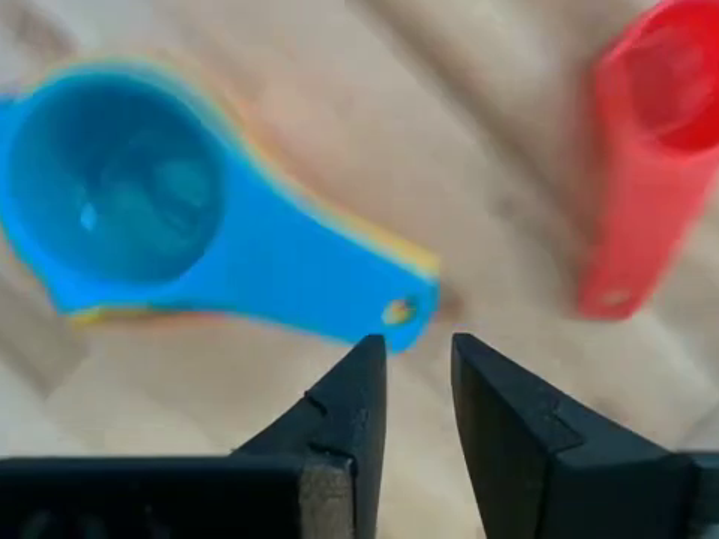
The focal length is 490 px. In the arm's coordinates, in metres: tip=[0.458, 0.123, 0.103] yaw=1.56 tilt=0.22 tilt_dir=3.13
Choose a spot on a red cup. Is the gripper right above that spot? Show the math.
Red cup: pixel (686, 72)
Spot straight below the gripper: (409, 305)
Error right in the image ~ 0.113 m
Error up in the image ~ 0.086 m
Image right, in the arm's axes = (cos(yaw), sin(yaw)) = (cos(1.56), sin(1.56)) = (0.011, 1.000)
Image up, in the arm's axes = (-sin(yaw), cos(yaw)) = (-1.000, 0.011)
Move = error right * image right + error up * image up = 0.113 * (0.011, 1.000) + 0.086 * (-1.000, 0.011) = (-0.085, 0.114) m
New position = tip + move = (0.458, 0.123) + (-0.085, 0.114) = (0.373, 0.237) m
Length of the move = sqrt((-0.085)**2 + 0.114**2) = 0.142 m
Lined up (within 0.02 m)? 0.142 >= 0.02, so no
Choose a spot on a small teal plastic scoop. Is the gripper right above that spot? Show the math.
Small teal plastic scoop: pixel (153, 223)
Spot straight below the gripper: (409, 305)
Error right in the image ~ -0.086 m
Error up in the image ~ 0.027 m
Image right, in the arm's axes = (cos(yaw), sin(yaw)) = (cos(1.56), sin(1.56)) = (0.011, 1.000)
Image up, in the arm's axes = (-sin(yaw), cos(yaw)) = (-1.000, 0.011)
Move = error right * image right + error up * image up = -0.086 * (0.011, 1.000) + 0.027 * (-1.000, 0.011) = (-0.028, -0.086) m
New position = tip + move = (0.458, 0.123) + (-0.028, -0.086) = (0.430, 0.037) m
Length of the move = sqrt((-0.028)**2 + (-0.086)**2) = 0.090 m
Lined up (within 0.02 m)? 0.090 >= 0.02, so no
